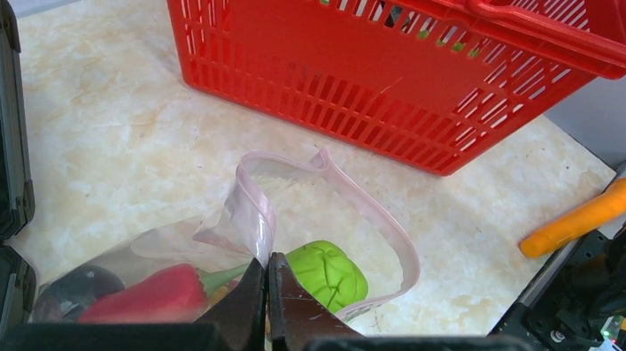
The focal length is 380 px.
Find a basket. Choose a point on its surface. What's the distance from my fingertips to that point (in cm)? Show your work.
Where the fingertips would meet: at (270, 262), depth ≈ 14.9 cm
Basket: at (413, 77), depth ≈ 38.0 cm
Forward = object depth - fingertip depth = 38.0 - 14.9 = 23.1 cm
Right of the fingertips ≈ 14.4 cm
Down from the fingertips ≈ -15.4 cm
Distance = √(forward² + right² + down²) = √(23.1² + 14.4² + (-15.4)²) = 31.3 cm
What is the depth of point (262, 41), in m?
0.401
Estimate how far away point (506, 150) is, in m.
0.566
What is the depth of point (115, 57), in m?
0.521
